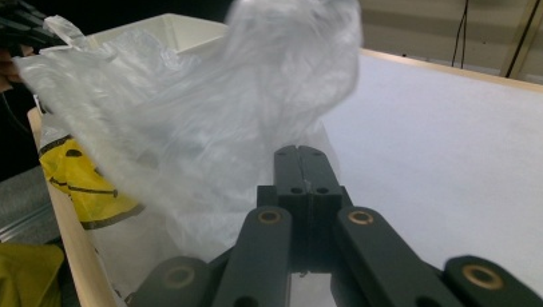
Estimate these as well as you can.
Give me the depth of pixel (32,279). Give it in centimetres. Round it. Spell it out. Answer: thirty-one centimetres
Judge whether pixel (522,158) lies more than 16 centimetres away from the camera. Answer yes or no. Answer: yes
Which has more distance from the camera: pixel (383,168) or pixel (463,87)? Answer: pixel (463,87)
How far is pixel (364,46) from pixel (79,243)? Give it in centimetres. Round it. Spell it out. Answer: one hundred seventy-six centimetres
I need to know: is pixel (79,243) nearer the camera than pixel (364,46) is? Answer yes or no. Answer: yes
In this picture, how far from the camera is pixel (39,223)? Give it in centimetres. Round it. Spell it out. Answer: one hundred thirty-two centimetres
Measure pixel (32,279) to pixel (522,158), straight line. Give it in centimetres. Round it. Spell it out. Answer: fifty-two centimetres
